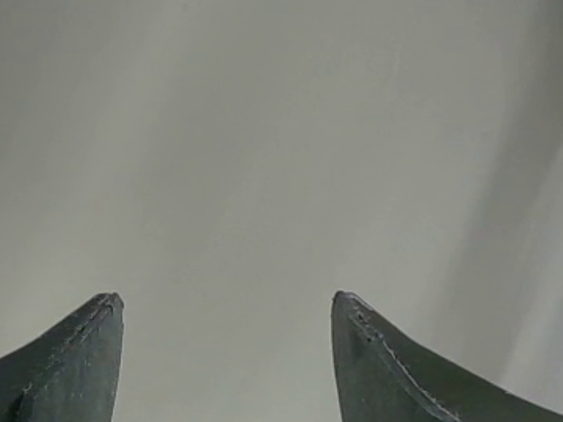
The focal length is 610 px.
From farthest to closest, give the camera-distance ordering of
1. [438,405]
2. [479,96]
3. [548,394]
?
[548,394]
[479,96]
[438,405]

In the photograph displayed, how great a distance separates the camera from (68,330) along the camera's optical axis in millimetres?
113

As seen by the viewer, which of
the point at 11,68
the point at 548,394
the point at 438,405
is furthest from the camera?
the point at 548,394

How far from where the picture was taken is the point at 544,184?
0.573 metres

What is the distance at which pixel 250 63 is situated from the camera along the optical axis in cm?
38.5

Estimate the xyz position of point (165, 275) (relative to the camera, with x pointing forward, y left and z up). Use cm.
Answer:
(37.5, 7.2, -4.0)

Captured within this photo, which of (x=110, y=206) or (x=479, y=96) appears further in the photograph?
(x=479, y=96)

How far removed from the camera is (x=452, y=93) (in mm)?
488

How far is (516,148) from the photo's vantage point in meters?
0.543

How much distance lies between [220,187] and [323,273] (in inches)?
4.29

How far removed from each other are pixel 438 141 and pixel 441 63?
5.9 centimetres

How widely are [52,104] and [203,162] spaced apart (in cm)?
9.8

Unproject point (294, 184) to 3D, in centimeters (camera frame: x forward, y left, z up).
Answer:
(41.9, -0.8, 1.8)

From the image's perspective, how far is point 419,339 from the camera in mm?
516

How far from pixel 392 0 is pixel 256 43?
116mm

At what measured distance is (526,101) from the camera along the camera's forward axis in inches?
21.21

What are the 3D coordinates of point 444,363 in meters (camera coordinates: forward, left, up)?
(0.101, -0.026, -0.025)

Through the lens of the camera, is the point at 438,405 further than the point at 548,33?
No

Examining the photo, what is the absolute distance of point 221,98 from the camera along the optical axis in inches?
14.87

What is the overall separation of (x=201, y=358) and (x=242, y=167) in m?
0.129

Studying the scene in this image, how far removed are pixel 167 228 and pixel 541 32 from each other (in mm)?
366

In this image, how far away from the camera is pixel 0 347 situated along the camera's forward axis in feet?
1.066

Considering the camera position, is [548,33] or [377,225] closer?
[377,225]
